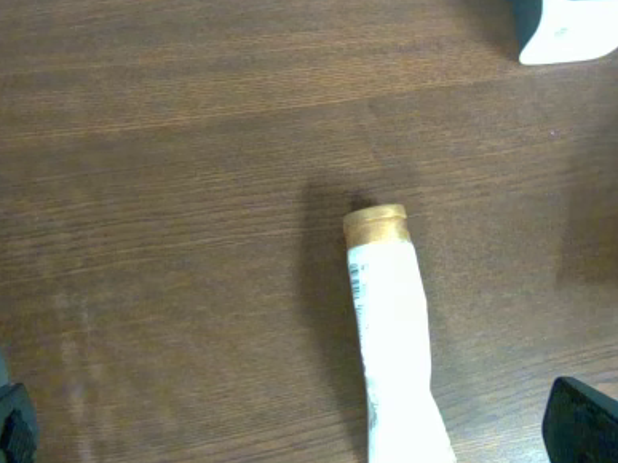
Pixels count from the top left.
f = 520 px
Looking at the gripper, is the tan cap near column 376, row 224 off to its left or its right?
right
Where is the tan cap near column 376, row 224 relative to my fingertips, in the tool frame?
right 0.060m, down 0.094m, forward 0.273m
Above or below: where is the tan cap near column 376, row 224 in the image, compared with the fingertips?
above
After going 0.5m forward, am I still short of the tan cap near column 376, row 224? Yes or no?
no
